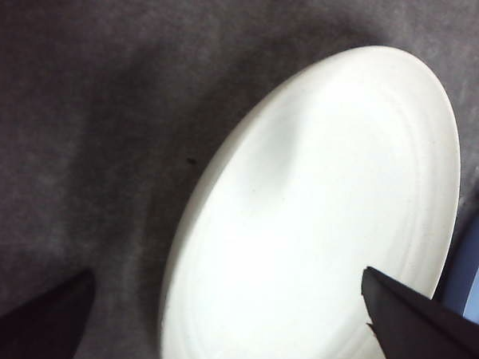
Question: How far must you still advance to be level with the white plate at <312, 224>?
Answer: About 0.062 meters

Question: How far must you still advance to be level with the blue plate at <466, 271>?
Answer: About 0.146 meters

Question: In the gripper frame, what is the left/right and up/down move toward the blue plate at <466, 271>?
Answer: Right by 0.189 meters, then down by 0.091 meters

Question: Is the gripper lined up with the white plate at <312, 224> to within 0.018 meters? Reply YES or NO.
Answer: NO

